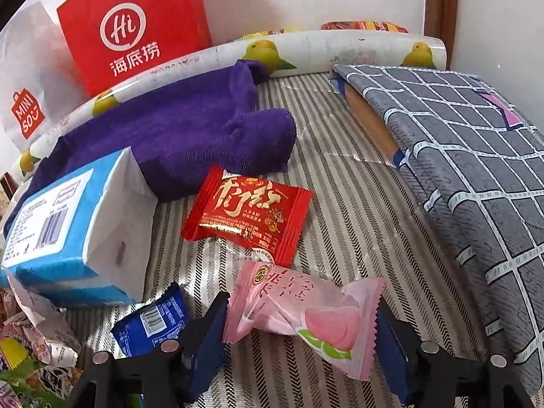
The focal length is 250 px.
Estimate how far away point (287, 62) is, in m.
0.286
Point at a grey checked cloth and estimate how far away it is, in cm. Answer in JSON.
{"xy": [493, 222], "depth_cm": 10.5}
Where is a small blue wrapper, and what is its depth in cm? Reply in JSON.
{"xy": [157, 322], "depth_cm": 11.0}
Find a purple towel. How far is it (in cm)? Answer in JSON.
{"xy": [194, 123], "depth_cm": 24.4}
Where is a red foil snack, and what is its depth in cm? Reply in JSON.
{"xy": [255, 213], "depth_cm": 13.9}
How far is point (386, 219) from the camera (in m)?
0.155
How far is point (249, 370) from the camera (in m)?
0.107
